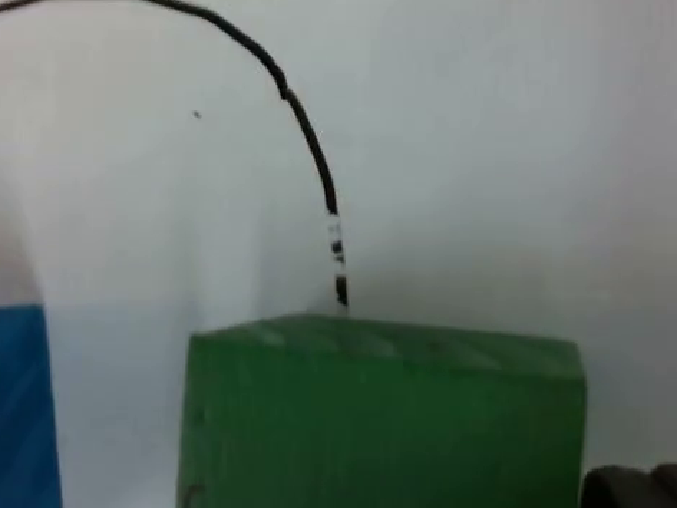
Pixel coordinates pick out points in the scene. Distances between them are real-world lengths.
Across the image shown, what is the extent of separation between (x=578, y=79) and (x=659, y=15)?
1.5cm

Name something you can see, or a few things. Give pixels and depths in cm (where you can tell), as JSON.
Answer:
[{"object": "green cube", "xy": [375, 471]}, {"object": "circle", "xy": [289, 89], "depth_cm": 15.8}]

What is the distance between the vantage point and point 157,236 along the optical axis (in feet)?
0.54

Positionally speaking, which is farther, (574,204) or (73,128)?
(73,128)

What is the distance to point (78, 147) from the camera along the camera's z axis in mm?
168

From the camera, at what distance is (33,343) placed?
0.16 meters

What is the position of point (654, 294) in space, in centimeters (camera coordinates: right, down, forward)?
(5.1, 0.7, 14.3)

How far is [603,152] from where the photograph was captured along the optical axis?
146mm

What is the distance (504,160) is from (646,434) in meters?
0.05

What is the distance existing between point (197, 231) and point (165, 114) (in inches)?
0.90

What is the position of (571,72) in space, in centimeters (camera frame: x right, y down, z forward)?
(3.8, -3.0, 14.8)

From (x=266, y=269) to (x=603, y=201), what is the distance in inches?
2.32

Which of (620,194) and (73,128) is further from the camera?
(73,128)

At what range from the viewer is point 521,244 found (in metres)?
0.15

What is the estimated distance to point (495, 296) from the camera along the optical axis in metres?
0.15

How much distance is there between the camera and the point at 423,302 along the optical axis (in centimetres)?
15.2

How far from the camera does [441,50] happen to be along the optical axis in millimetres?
153
